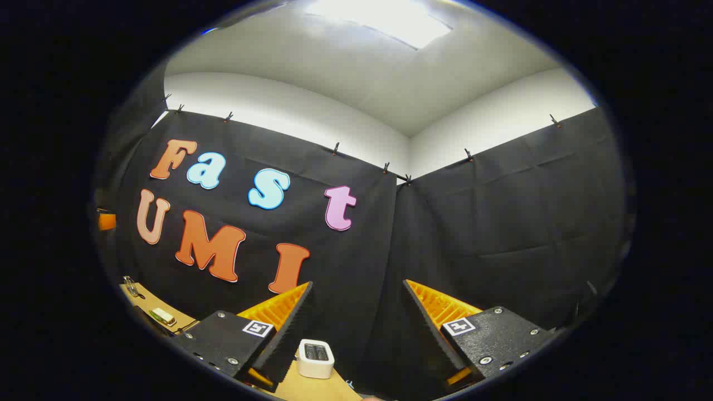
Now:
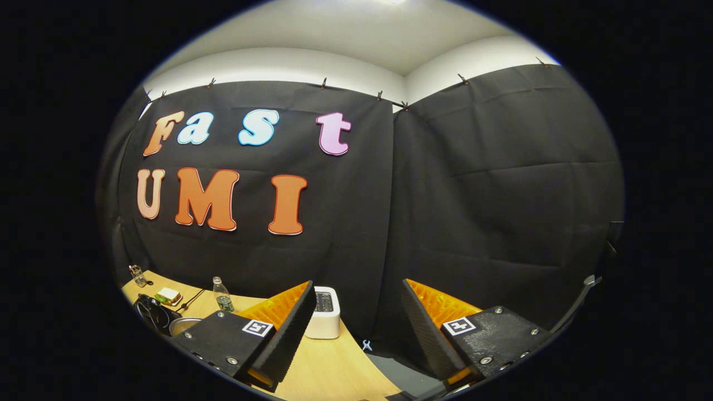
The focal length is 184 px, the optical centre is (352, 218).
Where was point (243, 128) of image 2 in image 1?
[253, 186]
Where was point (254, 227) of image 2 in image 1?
[255, 284]
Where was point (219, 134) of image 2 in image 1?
[229, 185]
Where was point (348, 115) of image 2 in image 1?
[355, 188]
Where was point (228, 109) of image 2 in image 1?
[241, 159]
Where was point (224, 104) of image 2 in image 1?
[237, 152]
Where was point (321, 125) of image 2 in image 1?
[328, 198]
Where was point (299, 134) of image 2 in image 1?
[307, 204]
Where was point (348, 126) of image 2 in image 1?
[354, 201]
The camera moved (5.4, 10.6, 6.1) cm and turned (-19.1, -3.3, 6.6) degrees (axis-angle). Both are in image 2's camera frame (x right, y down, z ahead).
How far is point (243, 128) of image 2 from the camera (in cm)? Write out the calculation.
Match in image 1: (253, 186)
Lens distortion: too large to triangulate
Estimated depth ~ 62.1 cm
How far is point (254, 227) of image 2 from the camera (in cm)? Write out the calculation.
Match in image 1: (255, 284)
Lens distortion: too large to triangulate
Estimated depth ~ 72.6 cm
